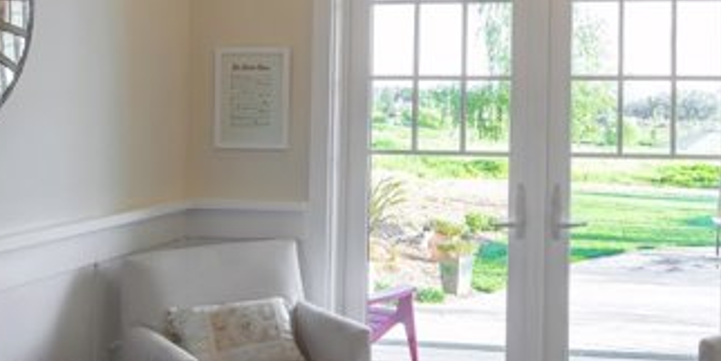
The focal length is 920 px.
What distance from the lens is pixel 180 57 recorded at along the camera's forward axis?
3924 mm

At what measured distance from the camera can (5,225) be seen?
2.88m

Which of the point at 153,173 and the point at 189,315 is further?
the point at 153,173

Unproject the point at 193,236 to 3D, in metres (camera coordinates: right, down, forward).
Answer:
(-0.68, 0.24, 3.98)

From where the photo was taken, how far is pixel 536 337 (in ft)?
12.1

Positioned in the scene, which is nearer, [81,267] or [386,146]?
[81,267]

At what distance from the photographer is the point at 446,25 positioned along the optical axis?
3.81 m

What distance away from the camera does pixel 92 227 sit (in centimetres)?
327

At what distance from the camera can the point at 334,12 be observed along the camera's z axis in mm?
3835

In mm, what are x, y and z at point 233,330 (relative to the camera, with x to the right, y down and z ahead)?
(-416, 509, 3170)

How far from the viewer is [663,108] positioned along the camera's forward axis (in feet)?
11.7

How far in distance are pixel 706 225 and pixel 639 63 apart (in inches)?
27.5

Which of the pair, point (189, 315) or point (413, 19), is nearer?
point (189, 315)

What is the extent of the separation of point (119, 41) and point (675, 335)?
2403 mm

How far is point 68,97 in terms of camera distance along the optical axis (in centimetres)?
318

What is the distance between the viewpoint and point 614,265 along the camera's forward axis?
3.62 meters

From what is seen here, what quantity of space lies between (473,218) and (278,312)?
3.12 feet

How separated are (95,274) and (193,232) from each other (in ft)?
2.32

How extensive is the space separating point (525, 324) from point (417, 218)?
627 millimetres

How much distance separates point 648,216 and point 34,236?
87.7 inches

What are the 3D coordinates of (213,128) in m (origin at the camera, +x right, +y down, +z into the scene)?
(-0.59, -0.21, 3.95)
